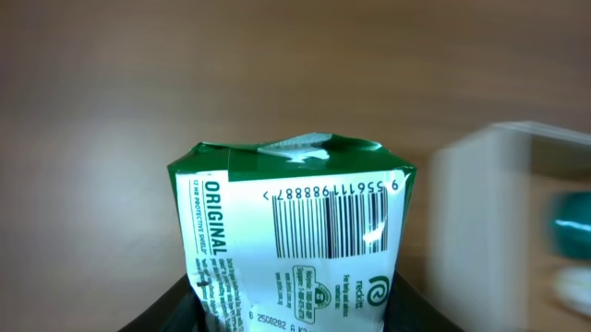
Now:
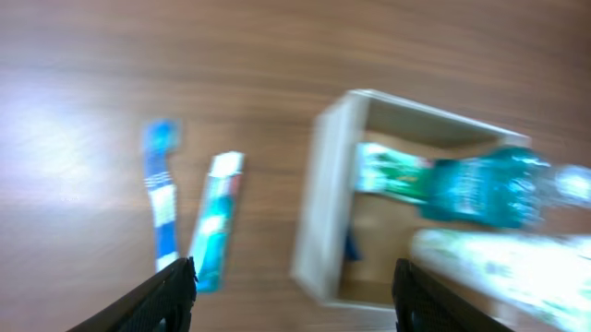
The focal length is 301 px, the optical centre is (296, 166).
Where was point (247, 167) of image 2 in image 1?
hidden
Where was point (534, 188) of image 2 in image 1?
out of view
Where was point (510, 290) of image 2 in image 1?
out of view
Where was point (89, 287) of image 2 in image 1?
hidden
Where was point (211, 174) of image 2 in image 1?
hidden
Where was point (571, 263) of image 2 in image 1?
out of view
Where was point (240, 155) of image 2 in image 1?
hidden
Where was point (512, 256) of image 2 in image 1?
out of view
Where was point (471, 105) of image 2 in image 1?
out of view
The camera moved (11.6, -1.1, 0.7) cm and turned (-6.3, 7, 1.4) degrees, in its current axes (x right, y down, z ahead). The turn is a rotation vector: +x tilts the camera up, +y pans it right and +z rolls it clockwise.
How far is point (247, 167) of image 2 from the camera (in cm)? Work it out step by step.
Same point in image 1: hidden, so can't triangulate
Depth by eye ≈ 33.9 cm
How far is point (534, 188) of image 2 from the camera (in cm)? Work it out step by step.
Same point in image 1: out of view, so can't triangulate
Depth by eye ≈ 23.3 cm
